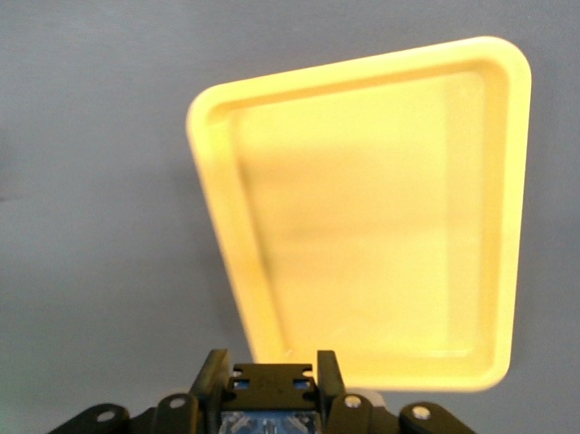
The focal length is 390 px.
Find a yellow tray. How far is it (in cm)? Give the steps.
Location: (361, 179)
Endpoints: (224, 258), (521, 205)
Span in the image = √((521 − 224)² + (258 − 205)²) = 302 px
Actual span ≈ 26.2 cm
Depth = focal length × actual span ÷ span in the image = 390 × 26.2 ÷ 302 = 33.8 cm
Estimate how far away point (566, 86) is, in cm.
28.5
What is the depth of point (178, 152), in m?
0.371
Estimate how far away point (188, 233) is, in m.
0.412
